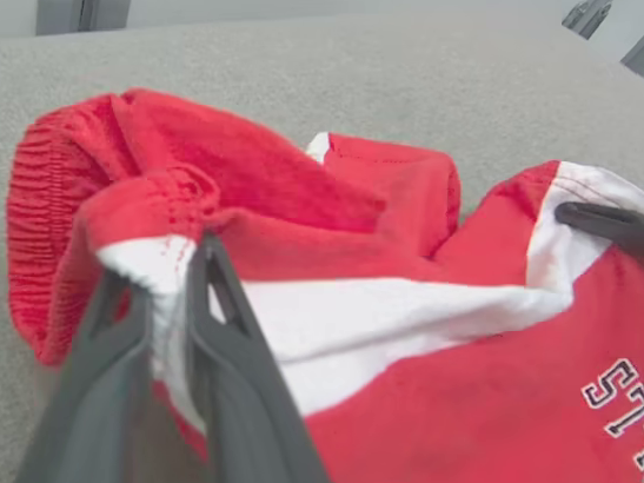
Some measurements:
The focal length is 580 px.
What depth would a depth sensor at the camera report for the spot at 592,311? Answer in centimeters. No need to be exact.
Approximately 27 centimeters.

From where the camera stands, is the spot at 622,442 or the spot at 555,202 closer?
The spot at 622,442.

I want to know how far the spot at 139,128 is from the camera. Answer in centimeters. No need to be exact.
Approximately 13 centimeters.

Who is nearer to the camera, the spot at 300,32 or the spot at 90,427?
The spot at 90,427.

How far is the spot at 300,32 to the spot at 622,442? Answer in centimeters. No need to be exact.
Approximately 32 centimeters.

